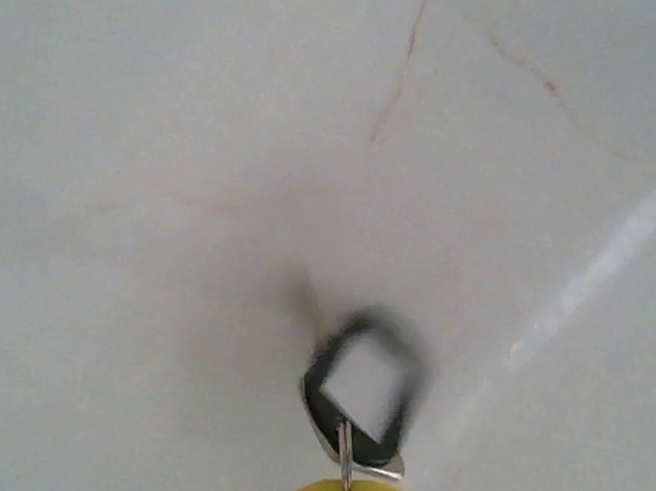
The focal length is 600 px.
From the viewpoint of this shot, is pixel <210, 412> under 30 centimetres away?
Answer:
yes
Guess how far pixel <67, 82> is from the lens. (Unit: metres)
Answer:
Approximately 0.134 metres.
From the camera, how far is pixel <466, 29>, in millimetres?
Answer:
Its depth is about 139 millimetres.
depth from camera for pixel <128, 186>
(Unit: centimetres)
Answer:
Around 13.6 centimetres.
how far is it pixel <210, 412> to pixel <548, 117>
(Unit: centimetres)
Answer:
I get 10.6 centimetres.
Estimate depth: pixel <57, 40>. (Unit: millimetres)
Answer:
Its depth is about 133 millimetres.
